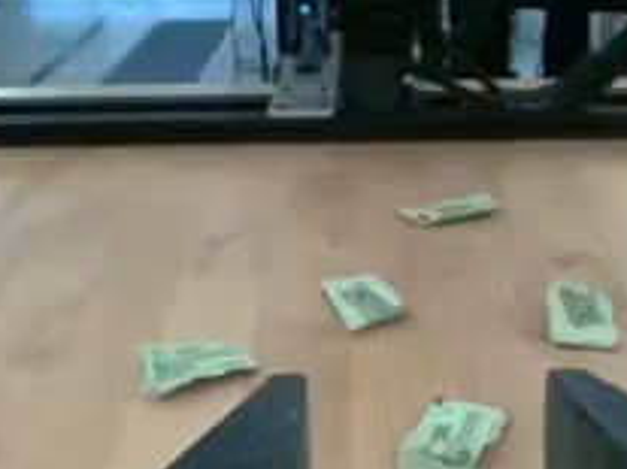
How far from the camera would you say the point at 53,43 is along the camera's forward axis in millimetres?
4786

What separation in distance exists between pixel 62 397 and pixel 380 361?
0.470ft

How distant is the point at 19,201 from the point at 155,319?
8.18 inches

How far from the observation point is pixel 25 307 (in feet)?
1.694

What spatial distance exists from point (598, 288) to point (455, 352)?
0.102m

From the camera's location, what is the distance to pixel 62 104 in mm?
833

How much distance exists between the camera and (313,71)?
83.2 cm

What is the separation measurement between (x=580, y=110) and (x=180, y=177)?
1.023 ft

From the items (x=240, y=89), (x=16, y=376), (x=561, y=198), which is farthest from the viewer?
(x=240, y=89)

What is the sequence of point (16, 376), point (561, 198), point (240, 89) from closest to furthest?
1. point (16, 376)
2. point (561, 198)
3. point (240, 89)

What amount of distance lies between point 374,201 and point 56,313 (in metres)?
0.224

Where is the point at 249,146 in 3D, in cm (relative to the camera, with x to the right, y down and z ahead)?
(-4.9, -6.7, 75.3)

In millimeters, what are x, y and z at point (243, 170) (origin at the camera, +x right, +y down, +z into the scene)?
(-50, -45, 703)

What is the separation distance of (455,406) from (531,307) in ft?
0.340

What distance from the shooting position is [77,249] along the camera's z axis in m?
0.581

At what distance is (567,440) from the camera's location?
0.097 meters

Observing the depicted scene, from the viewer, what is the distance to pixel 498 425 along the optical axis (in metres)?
0.399

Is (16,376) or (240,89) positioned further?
(240,89)

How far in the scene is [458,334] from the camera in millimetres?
472

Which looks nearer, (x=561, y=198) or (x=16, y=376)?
(x=16, y=376)

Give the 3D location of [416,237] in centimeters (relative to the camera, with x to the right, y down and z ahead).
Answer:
(6.1, 0.2, 58.3)

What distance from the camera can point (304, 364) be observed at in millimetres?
453
